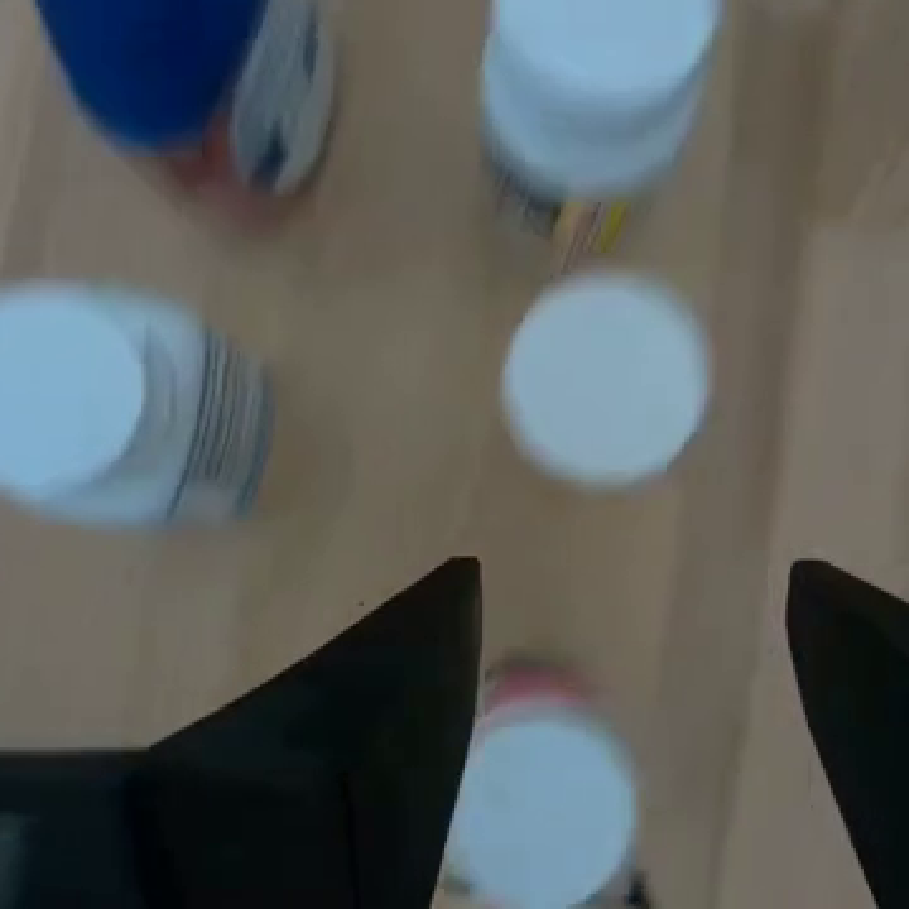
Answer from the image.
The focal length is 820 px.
**Question:** With the gripper opened to 0.1 m, will the white cap at <607, 387> fit between the fingers?
**Answer:** yes

**Question:** Range to the white cap at <607, 387>? Tell me briefly.
**Answer:** 0.178 m from the camera.

**Question:** Camera distance of the white-capped bottle at <592, 61>? Answer in a sentence.
**Answer:** That's 0.154 m.

**Question:** Using depth, how far is the blue-capped bottle at <198, 74> from the blue cap at <152, 51>? Tell me briefly.
**Answer:** About 0.009 m.

